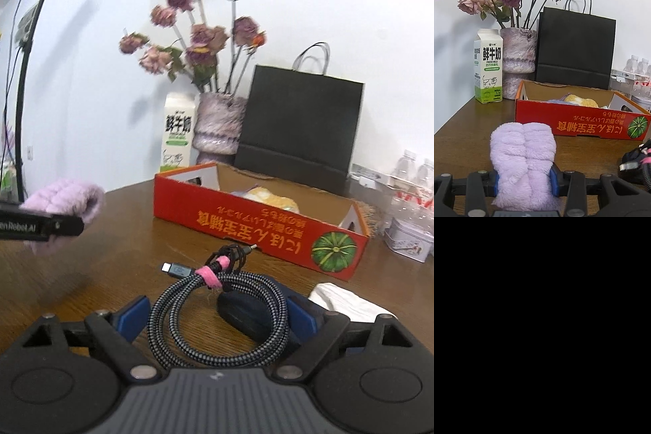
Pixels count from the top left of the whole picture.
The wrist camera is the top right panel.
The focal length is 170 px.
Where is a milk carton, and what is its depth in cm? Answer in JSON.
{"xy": [488, 67], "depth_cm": 47.7}
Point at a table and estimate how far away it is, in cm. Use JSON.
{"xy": [455, 135], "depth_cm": 32.5}
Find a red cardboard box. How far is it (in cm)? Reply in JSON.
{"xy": [582, 121], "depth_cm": 33.6}
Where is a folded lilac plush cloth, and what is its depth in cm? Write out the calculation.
Pixel: (524, 160)
Opposite edges: (494, 168), (551, 165)
Span in pixels = √((551 − 494)² + (168 − 165)²) = 57 px
Physical span ≈ 4.4 cm
Depth = focal length × physical span / span in pixels = 170 × 4.4 / 57 = 13.1 cm
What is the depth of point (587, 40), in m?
0.478
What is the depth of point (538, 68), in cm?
52.2
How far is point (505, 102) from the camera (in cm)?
53.7
